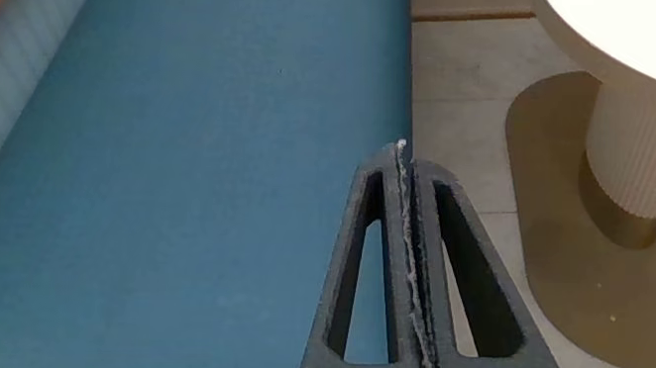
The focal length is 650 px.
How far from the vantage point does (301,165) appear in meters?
0.707

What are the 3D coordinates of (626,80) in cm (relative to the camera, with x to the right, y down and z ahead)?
(16.1, -5.6, 34.8)

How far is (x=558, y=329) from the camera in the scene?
1.047m

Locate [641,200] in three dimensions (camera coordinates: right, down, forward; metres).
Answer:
(0.513, 0.027, 1.050)

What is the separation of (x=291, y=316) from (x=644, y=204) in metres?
0.731

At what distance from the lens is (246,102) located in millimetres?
791

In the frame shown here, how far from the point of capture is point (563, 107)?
1.368 m

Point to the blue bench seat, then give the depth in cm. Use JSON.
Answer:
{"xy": [202, 129], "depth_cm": 76.8}

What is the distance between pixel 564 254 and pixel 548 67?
53.8cm

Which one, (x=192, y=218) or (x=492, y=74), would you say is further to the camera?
(x=492, y=74)

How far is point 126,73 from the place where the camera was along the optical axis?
2.847 feet

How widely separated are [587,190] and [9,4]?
3.186 ft

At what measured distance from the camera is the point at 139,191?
0.709 meters

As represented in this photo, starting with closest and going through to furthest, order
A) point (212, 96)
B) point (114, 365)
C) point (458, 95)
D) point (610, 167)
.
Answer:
point (114, 365), point (212, 96), point (610, 167), point (458, 95)

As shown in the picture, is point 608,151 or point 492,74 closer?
point 608,151

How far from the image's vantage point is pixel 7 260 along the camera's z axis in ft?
2.174

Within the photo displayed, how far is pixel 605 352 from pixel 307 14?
2.267 feet

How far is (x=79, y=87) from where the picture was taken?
2.820 feet
